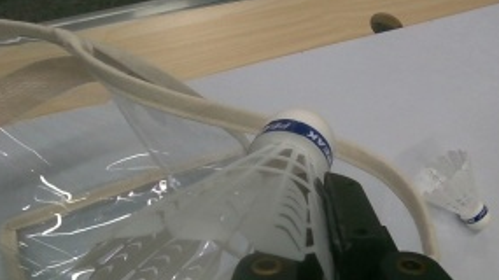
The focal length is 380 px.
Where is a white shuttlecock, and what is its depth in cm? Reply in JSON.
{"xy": [445, 182], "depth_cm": 34.6}
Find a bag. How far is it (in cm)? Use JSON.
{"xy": [62, 133], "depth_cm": 32.3}
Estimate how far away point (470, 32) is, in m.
0.504
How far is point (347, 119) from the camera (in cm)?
40.4
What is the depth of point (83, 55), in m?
0.166
